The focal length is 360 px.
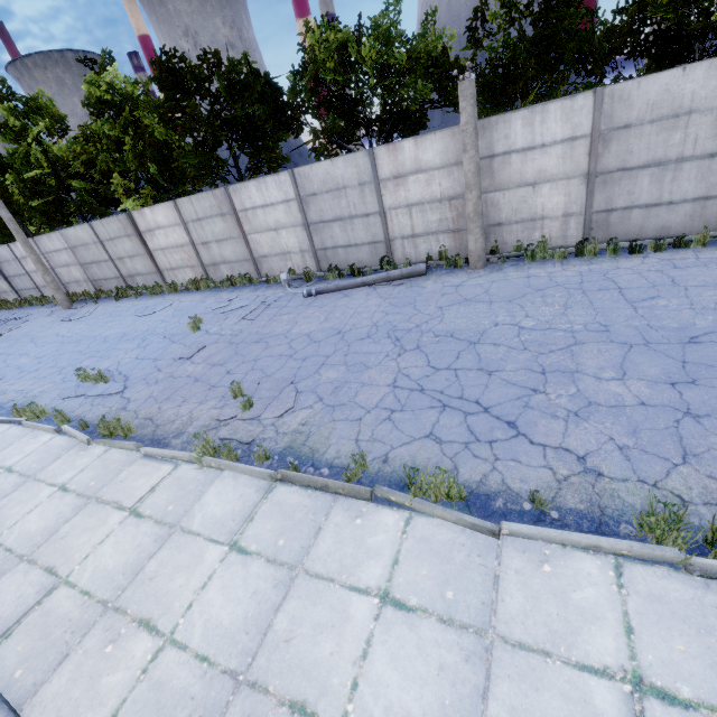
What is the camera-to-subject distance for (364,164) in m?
11.3

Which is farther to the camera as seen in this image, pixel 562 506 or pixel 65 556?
pixel 65 556

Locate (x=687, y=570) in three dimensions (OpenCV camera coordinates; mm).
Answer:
(2845, 1837, 3102)

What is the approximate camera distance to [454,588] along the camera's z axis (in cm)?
344

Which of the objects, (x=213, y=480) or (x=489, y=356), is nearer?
(x=213, y=480)

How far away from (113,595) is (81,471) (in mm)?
3189

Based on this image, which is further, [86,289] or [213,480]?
[86,289]

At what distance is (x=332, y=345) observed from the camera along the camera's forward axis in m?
8.49

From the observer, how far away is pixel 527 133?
30.7ft

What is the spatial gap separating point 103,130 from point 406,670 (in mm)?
24173

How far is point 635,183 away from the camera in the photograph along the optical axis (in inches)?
356

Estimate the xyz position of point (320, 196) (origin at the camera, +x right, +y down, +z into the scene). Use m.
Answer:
(-1.31, -5.64, 12.48)

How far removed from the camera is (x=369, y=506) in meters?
4.44

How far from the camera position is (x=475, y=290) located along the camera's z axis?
30.7 feet

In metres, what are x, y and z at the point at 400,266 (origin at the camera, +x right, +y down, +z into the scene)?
(1.43, -3.15, 12.22)

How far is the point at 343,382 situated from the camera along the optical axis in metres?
7.00

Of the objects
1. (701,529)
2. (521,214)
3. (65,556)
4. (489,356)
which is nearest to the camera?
(701,529)

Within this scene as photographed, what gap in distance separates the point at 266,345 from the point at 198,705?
7.17m

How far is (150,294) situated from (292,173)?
10040 millimetres

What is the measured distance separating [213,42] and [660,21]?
315 ft

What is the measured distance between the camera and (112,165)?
1945 cm

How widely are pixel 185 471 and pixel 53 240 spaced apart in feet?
70.7

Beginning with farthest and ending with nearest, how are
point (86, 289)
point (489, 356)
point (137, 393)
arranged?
1. point (86, 289)
2. point (137, 393)
3. point (489, 356)
